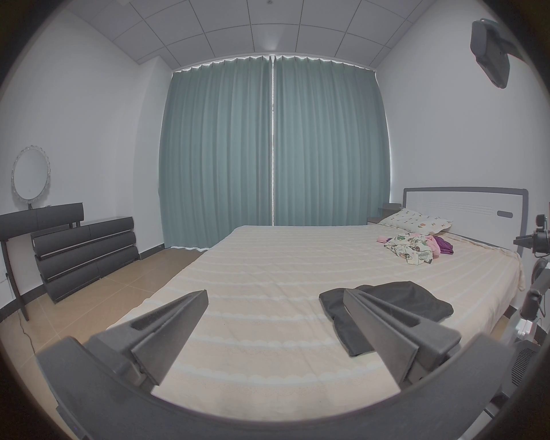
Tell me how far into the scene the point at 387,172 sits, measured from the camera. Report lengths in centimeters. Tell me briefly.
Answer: The point at 387,172 appears at a camera distance of 176.3 centimeters.
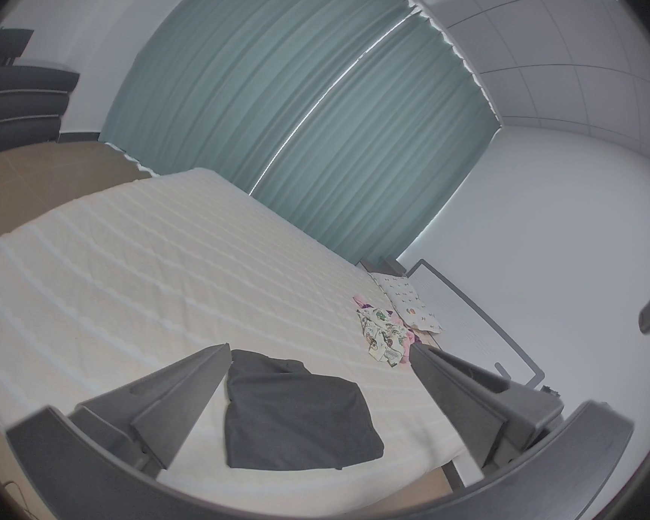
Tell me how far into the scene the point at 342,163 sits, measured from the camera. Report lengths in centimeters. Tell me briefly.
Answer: The point at 342,163 appears at a camera distance of 160.5 centimeters.
